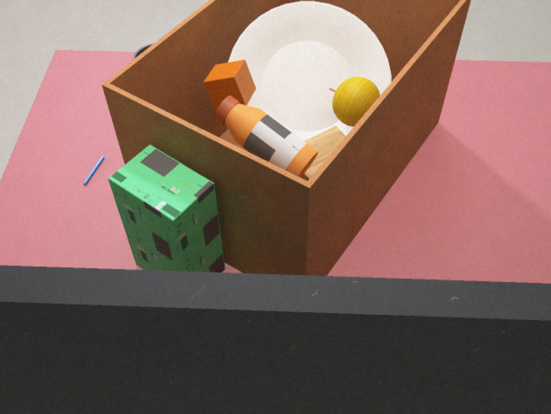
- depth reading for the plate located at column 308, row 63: 0.800 m
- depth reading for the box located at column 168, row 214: 0.628 m
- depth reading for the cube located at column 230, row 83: 0.716 m
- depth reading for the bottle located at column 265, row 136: 0.668 m
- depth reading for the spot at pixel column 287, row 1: 0.917 m
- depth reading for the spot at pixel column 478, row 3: 2.596 m
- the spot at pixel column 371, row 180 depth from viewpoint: 0.755 m
